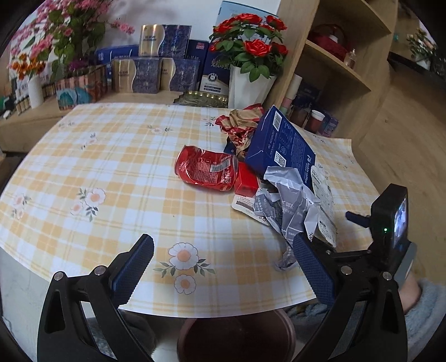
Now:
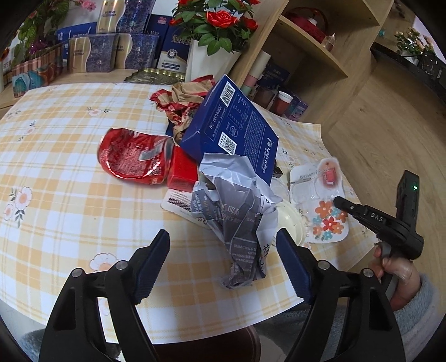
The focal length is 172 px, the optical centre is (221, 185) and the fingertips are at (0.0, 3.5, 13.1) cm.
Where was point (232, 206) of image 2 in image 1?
[289, 202]
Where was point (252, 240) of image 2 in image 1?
[300, 230]
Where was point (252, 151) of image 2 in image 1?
[296, 165]
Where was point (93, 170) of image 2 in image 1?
[167, 178]
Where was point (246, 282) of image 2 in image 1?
[295, 263]
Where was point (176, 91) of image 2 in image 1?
[234, 116]
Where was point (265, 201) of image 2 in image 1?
[308, 203]
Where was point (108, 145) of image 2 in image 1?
[186, 158]
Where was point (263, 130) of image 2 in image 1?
[304, 148]
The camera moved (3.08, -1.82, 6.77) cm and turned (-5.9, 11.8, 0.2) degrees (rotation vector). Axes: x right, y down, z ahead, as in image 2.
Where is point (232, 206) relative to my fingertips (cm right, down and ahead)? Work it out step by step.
Same point in image 1: (289, 202)
Lens distortion: small
With the camera's turn undone = (289, 202) rotated by (5.9, -11.8, -0.2) degrees = (250, 184)
Disparity in y = 184 - 206 = -22 px
Pixels from centre = 184 - 185 = -1 px
Depth = (focal length * move down - pixels from centre * move ahead) / disparity = (172 * (-1.82) - (-1) * 6.77) / (-22) = (-313.04 - (-6.77)) / (-22) = -306.27 / (-22) = 13.9 cm
Right of the camera = (x - centre x) * depth / focal length = (232 - 221) * 13.9 / 172 = 0.9 cm
Down from the camera = (y - centre y) * depth / focal length = (206 - 185) * 13.9 / 172 = 1.7 cm
Offset = (right, down, depth) - fingertips = (0.9, 1.7, 13.9) - (0.0, 3.5, 13.1) = (0.9, -1.8, 0.8) cm
Between the fingers? maybe
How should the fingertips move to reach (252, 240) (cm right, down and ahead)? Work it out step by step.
Same point in image 1: (300, 230)
Lens distortion: noticeable, but triangulation still works here
With the camera's turn undone = (300, 230) rotated by (5.9, -11.8, -0.2) degrees = (259, 209)
Disparity in y = 209 - 240 = -31 px
Pixels from centre = 209 - 185 = 24 px
Depth = (focal length * move down - pixels from centre * move ahead) / disparity = (172 * (-1.82) - 24 * 6.77) / (-31) = (-313.04 - 162.48) / (-31) = -475.52 / (-31) = 15.3 cm
Right of the camera ~ 2.8 cm
Down from the camera ~ 5.2 cm
Offset = (right, down, depth) - fingertips = (2.8, 5.2, 15.3) - (0.0, 3.5, 13.1) = (2.8, 1.7, 2.2) cm
Between the fingers? no
